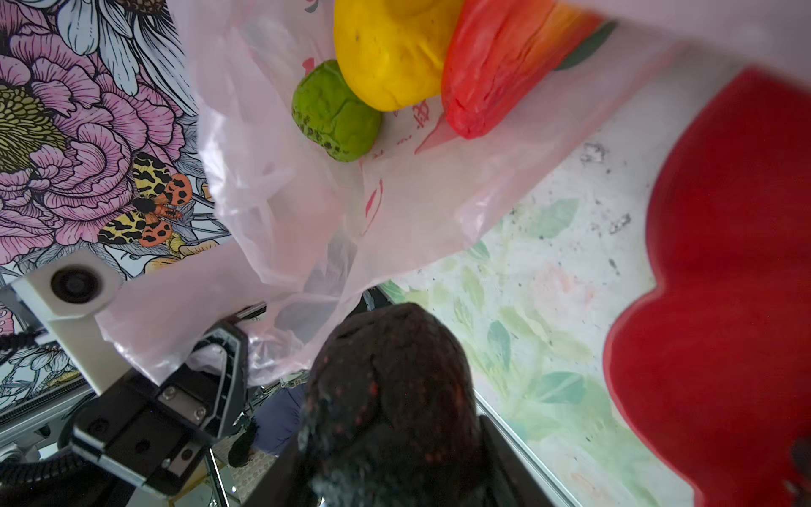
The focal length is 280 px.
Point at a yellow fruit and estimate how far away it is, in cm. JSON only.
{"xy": [386, 49], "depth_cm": 13.8}
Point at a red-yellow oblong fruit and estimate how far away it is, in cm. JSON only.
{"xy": [504, 66], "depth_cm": 12.1}
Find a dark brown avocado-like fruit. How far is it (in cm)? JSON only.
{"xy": [386, 394], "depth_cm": 7.0}
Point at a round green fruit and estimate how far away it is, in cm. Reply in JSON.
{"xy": [336, 112], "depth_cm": 20.9}
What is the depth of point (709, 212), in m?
0.09
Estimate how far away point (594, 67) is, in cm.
12.7
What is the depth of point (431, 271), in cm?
28.1
